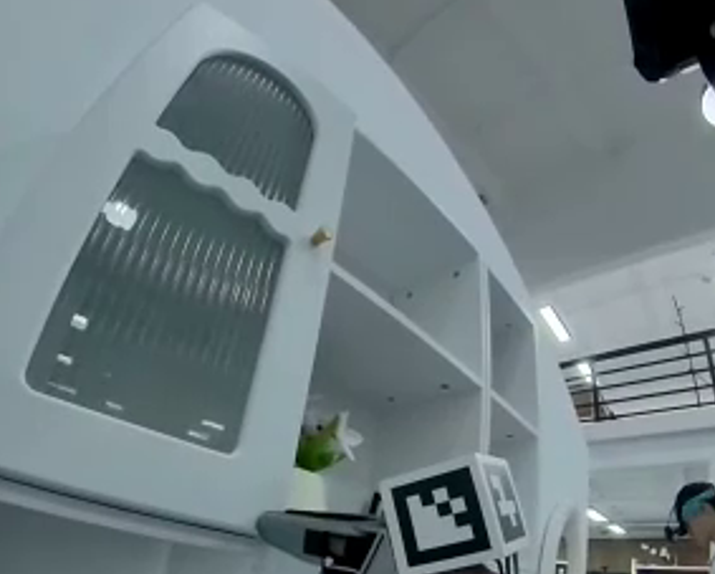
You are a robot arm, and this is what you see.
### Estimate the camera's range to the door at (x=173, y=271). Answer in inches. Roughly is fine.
I'd estimate 13in.

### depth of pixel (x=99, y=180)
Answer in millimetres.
About 300mm.

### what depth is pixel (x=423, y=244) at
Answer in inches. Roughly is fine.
Maybe 34in.

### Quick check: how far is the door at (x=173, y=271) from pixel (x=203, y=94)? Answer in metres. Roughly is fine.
About 0.25m.

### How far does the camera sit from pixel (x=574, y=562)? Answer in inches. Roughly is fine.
Approximately 58in.

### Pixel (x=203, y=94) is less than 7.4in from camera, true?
no

